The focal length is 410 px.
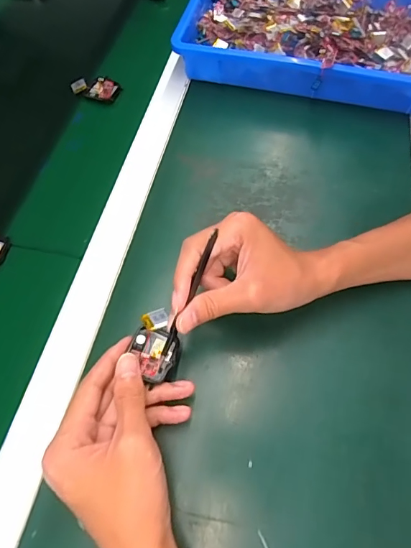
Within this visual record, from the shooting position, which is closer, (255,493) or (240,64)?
(255,493)

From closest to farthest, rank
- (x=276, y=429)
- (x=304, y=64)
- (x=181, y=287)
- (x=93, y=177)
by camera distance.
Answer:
(x=181, y=287)
(x=276, y=429)
(x=304, y=64)
(x=93, y=177)

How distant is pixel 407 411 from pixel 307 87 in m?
0.376

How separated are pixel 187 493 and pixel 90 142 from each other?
40.0 cm

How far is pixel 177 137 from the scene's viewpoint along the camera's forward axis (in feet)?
1.665

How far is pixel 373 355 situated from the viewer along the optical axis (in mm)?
390

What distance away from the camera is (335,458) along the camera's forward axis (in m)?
0.358

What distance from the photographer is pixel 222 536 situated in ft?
1.123

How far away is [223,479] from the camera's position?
35.7 cm

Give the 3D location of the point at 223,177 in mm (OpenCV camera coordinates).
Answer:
(21, -114, 472)

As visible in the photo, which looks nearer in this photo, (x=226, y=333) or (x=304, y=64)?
(x=226, y=333)

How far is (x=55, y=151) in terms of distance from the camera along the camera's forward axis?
51.5cm

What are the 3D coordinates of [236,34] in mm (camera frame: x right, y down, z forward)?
(41, -318, 500)

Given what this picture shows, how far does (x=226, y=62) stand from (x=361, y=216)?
252mm

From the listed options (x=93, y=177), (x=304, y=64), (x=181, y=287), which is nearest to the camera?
(x=181, y=287)

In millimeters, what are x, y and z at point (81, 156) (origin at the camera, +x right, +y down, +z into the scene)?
(-159, -153, 525)

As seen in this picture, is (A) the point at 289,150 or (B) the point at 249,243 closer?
(B) the point at 249,243

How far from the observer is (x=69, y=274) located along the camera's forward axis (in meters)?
0.450

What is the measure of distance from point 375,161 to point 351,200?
0.074 m

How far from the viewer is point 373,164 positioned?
18.69 inches

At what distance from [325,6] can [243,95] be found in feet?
0.550

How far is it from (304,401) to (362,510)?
0.083m

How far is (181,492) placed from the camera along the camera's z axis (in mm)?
354
